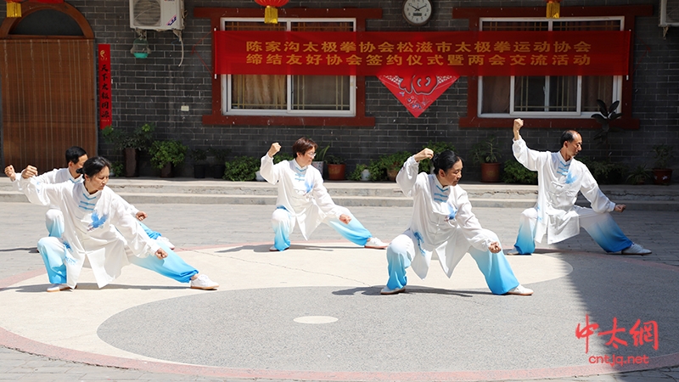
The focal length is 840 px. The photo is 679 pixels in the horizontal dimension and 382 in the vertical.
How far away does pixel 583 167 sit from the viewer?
8.93 metres

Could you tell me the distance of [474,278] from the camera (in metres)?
7.62

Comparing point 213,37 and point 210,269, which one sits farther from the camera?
point 213,37

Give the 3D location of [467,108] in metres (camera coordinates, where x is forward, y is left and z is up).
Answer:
(14.86, -2.25, 1.46)

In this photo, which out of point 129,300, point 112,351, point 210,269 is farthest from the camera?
point 210,269

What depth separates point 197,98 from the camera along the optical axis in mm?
15234

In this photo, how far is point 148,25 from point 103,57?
115 centimetres

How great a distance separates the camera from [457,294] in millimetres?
6965

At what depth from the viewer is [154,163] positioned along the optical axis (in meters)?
14.9

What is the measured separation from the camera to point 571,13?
14438 mm

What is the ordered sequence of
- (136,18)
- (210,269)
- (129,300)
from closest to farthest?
1. (129,300)
2. (210,269)
3. (136,18)

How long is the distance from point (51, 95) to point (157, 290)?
30.7ft

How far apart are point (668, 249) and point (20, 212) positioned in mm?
8740

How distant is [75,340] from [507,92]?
35.9 ft

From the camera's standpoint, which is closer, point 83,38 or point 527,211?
point 527,211

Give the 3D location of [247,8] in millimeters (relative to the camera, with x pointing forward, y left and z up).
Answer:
(14930, 1630, 3238)

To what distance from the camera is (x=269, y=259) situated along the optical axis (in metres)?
8.59

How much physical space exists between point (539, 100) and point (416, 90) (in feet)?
7.23

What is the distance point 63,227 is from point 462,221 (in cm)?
404

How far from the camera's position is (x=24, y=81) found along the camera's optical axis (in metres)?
15.2

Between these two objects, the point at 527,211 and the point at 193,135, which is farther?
the point at 193,135

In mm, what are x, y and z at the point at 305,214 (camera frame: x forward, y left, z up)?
(9359, 372, -259)

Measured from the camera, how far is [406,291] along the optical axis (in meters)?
7.04
